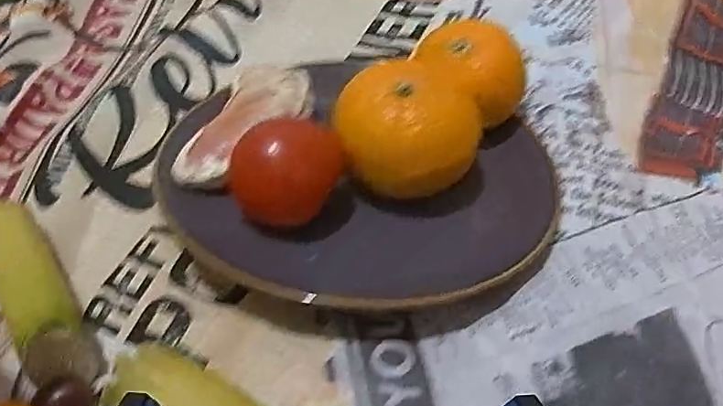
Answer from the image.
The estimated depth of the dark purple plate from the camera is 23.5 cm.
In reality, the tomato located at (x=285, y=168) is 4.5 cm wide.
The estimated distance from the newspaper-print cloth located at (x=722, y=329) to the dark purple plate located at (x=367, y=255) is 15.9 cm.
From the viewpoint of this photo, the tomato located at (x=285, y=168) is 22.4 cm away.
